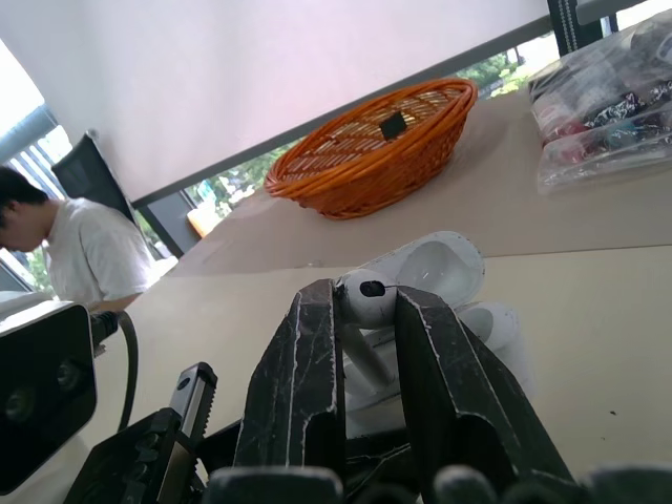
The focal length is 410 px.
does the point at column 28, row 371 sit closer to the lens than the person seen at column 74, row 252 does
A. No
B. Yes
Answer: B
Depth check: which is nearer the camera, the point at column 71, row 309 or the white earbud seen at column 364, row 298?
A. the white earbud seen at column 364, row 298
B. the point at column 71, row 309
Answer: A
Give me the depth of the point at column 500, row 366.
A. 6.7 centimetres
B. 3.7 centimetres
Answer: A
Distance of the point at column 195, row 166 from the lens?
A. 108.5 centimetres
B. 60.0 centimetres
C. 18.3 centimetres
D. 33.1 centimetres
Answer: A
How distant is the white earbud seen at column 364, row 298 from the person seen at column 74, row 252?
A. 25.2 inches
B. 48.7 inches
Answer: B
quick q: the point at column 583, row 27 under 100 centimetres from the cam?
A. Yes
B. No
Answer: A
